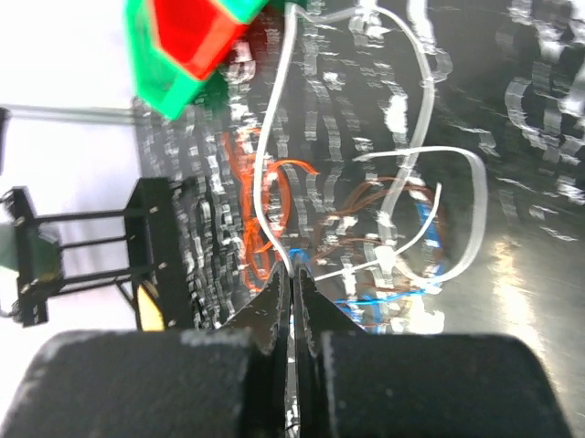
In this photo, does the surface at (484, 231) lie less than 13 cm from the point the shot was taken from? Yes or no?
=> no
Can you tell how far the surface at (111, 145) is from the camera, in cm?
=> 88.0 cm
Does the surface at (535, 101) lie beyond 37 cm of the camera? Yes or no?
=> no
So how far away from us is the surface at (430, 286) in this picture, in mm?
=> 260 mm
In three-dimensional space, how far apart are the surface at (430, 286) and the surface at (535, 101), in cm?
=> 13.5 cm
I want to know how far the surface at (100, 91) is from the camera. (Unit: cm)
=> 78.9 cm
